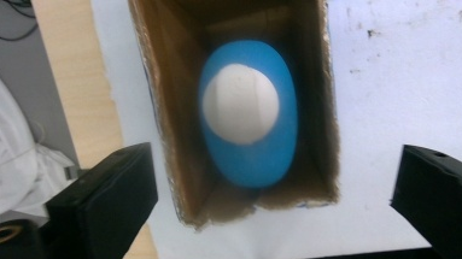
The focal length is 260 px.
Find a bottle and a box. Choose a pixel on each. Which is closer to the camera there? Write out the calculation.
Bottle: pixel (252, 157), depth ≈ 13.6 cm
Box: pixel (174, 149), depth ≈ 15.7 cm
Compare the depths: 13.6 < 15.7
Answer: bottle
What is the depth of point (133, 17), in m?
0.136
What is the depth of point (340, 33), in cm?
27.8
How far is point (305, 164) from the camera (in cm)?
22.9
